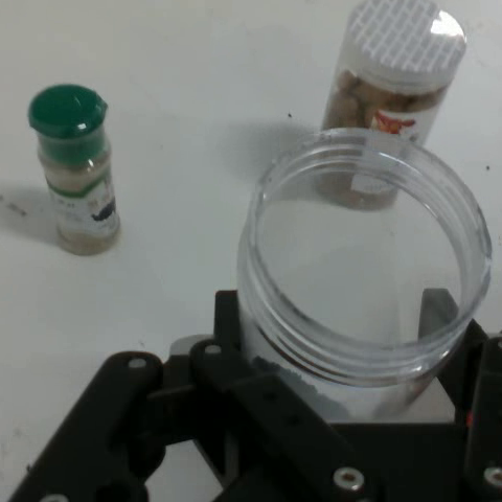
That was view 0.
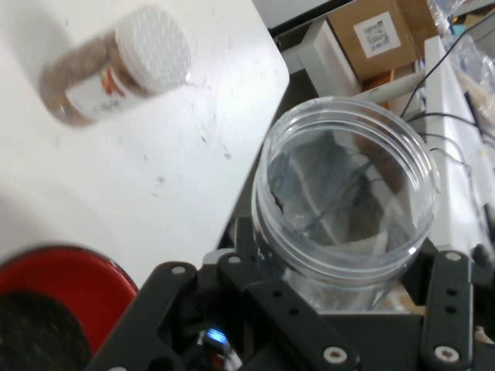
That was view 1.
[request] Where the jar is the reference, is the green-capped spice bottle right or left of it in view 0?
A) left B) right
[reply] A) left
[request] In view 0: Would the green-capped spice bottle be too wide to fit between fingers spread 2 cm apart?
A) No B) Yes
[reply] B) Yes
